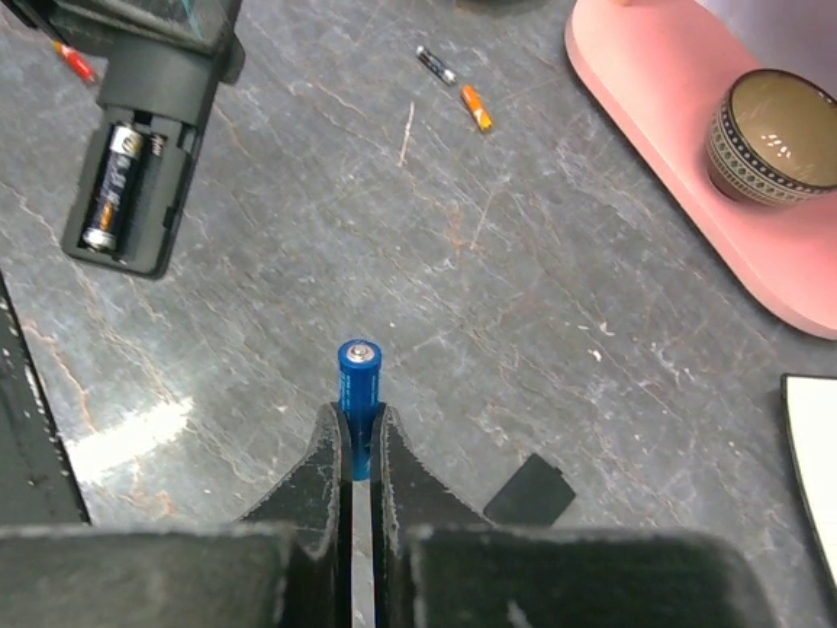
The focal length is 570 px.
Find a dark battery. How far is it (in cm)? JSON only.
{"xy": [119, 167], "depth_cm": 19.4}
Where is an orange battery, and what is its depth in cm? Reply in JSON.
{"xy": [467, 93], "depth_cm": 47.9}
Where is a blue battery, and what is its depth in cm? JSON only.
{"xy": [359, 356], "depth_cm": 13.0}
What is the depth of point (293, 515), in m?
0.08
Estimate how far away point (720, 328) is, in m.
0.45
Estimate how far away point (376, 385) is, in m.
0.14
